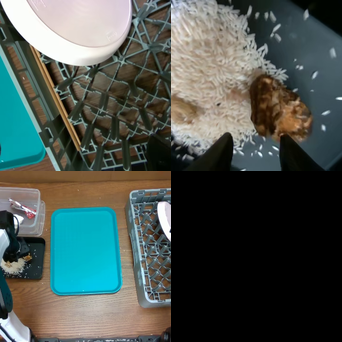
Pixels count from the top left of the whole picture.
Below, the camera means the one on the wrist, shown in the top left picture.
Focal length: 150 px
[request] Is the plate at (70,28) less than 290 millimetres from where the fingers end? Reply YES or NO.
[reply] YES.
